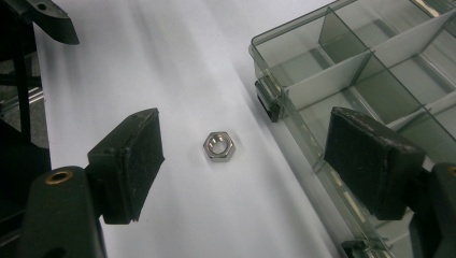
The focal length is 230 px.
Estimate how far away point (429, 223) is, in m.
0.062
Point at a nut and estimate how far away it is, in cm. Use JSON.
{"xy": [218, 144], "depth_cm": 18.3}
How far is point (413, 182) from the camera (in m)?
0.070
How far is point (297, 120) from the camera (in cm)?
14.3
